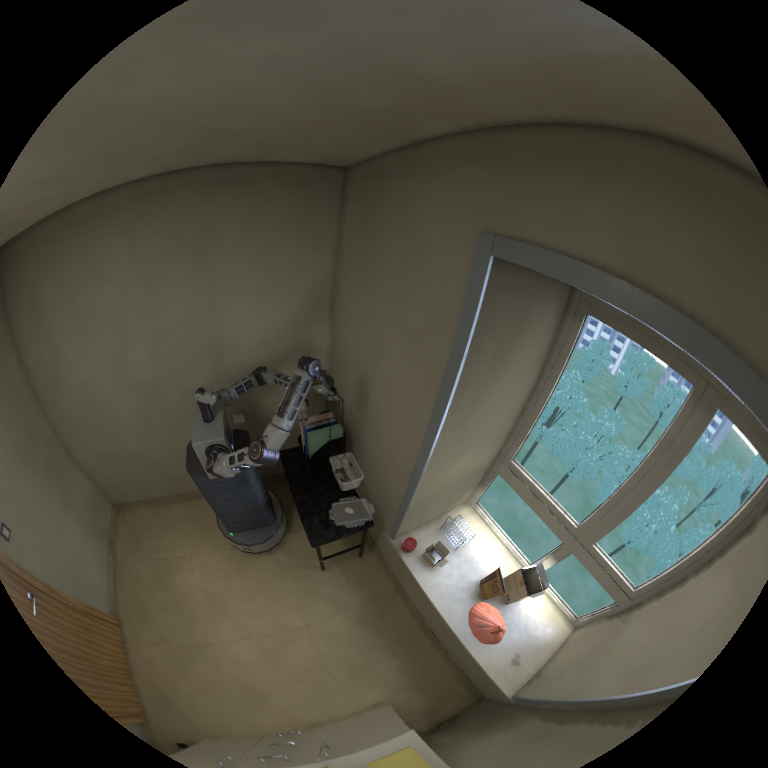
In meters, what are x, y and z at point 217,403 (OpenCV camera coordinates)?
(-0.947, 0.111, 1.266)

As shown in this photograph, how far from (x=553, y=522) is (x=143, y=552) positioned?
320.2 centimetres

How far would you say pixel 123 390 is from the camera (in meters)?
1.136

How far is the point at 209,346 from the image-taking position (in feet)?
4.526

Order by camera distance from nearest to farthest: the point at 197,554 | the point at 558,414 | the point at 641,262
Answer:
the point at 641,262
the point at 197,554
the point at 558,414

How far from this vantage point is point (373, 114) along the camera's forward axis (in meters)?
0.471

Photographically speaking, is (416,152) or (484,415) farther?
(484,415)

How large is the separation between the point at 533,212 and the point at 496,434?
1.082 m

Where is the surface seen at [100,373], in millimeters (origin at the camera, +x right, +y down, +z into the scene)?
(-1883, -70, 977)

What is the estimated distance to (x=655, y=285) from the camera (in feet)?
0.843

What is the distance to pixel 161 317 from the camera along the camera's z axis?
1.108 m

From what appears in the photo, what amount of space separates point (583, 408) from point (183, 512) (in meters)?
18.615

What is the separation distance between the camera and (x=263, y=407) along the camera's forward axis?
72.23 inches

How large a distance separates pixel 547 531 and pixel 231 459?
886.55 inches

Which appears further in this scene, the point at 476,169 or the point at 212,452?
the point at 212,452

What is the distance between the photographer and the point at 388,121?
0.515 meters

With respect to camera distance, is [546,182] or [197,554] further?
[197,554]

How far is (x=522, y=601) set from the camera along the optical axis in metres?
1.091

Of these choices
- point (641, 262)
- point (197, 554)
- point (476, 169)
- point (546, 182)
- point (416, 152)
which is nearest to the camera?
point (641, 262)

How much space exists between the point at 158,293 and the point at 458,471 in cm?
196.7

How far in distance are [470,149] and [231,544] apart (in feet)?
8.926

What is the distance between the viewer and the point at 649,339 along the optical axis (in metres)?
0.623

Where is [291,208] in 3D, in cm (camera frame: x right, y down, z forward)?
(-52.7, -100.1, 118.1)
